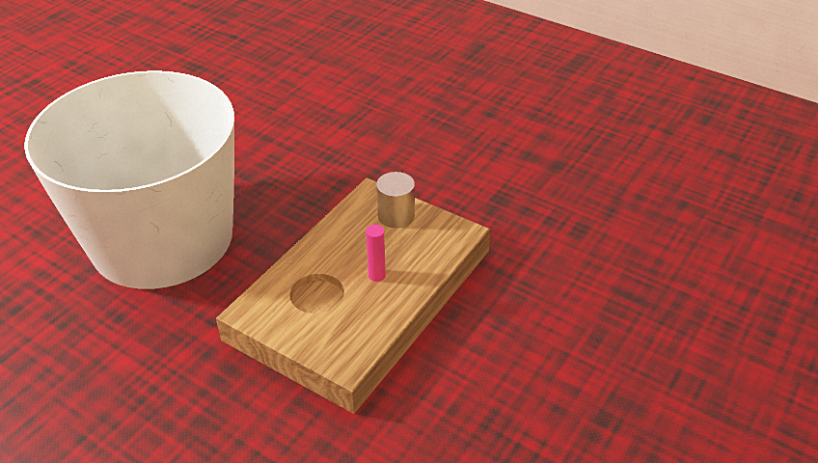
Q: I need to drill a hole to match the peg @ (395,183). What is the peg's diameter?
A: about 1.6cm
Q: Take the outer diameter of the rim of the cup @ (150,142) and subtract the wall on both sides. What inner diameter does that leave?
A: about 8.1cm
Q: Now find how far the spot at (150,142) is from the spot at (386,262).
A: about 12.9cm
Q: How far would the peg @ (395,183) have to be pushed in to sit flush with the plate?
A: about 1.8cm
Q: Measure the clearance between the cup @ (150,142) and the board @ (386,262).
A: about 2.9cm
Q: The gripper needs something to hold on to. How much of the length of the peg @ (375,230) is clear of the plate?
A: about 2.5cm
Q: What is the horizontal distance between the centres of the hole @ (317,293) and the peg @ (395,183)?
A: about 5.7cm
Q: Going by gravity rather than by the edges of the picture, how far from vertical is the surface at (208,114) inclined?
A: about 8°
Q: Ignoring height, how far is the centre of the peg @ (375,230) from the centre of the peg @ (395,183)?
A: about 3.8cm
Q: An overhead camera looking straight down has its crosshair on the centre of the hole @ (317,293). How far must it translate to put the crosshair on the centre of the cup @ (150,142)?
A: about 8.9cm
